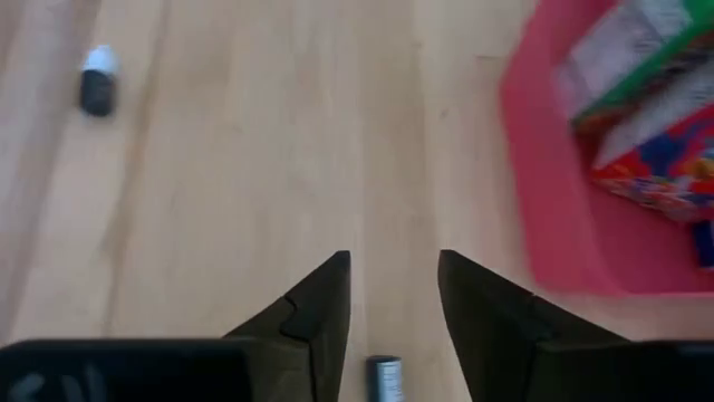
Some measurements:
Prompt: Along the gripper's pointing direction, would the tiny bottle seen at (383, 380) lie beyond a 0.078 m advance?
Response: no

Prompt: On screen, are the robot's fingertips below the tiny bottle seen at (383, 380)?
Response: no

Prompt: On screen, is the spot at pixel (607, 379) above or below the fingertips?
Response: below

